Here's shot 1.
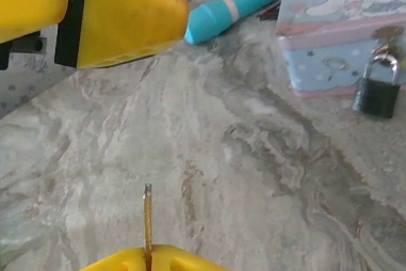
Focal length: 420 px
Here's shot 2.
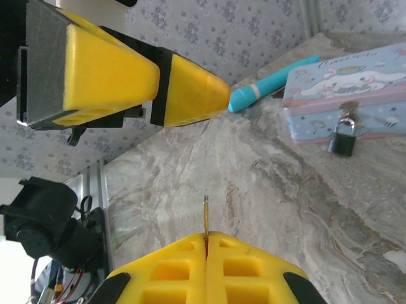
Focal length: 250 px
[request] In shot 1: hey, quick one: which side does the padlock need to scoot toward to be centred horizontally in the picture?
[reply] left
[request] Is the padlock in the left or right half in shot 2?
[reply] right
